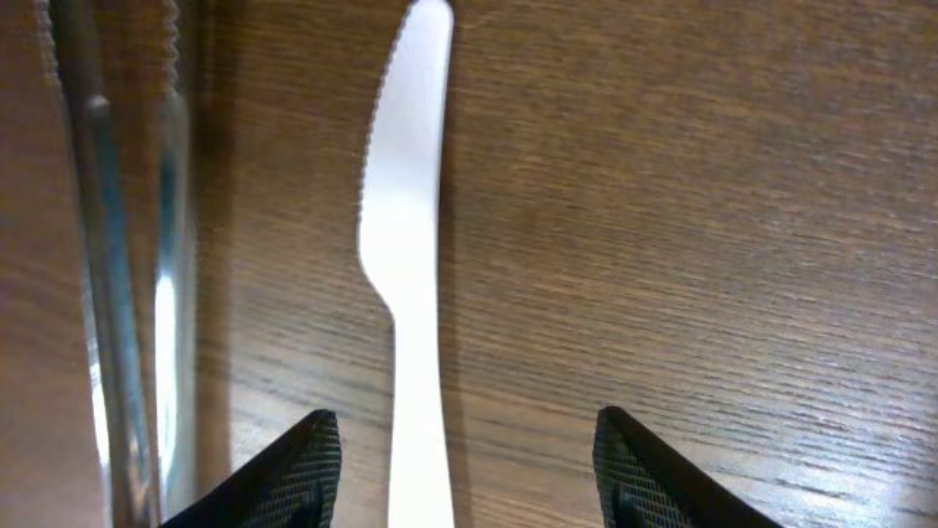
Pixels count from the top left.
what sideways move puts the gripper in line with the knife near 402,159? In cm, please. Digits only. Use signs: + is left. +1.8
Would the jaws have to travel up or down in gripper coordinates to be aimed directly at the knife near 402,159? up
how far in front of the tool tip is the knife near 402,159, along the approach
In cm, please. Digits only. 6.0
